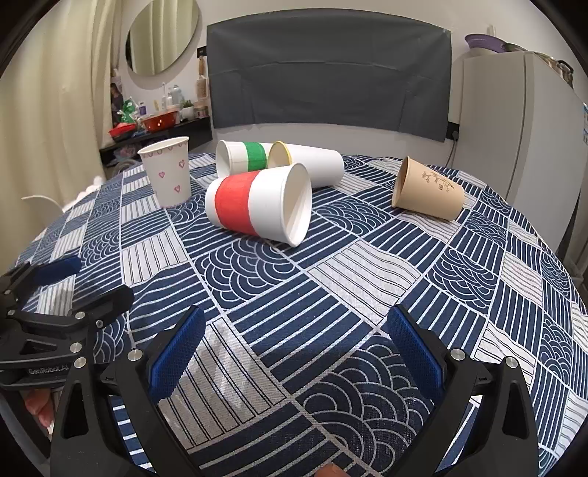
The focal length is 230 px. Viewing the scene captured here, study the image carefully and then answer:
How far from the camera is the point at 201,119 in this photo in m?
0.934

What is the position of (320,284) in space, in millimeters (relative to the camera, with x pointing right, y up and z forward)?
(22, -32, 172)

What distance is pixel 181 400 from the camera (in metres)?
0.096

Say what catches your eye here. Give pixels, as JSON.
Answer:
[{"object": "green band", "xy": [257, 156]}, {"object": "red band", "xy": [234, 203]}]

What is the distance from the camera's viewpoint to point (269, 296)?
0.164 metres

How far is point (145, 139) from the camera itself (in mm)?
872

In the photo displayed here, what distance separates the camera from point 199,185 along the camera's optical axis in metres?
0.347

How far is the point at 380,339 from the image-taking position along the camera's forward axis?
13.0cm

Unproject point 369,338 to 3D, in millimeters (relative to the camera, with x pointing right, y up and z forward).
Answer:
(50, -62, 132)

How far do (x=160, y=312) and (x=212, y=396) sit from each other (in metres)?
0.080

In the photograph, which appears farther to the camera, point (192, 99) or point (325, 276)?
point (192, 99)

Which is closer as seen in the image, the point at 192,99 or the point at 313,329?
the point at 313,329

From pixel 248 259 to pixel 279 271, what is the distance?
0.033 m

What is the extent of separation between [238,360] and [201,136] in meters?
1.123

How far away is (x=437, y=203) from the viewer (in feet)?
0.743

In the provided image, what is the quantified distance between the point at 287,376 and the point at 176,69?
1385mm

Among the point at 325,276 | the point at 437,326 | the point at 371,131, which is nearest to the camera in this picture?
the point at 437,326

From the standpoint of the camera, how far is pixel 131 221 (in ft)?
0.853
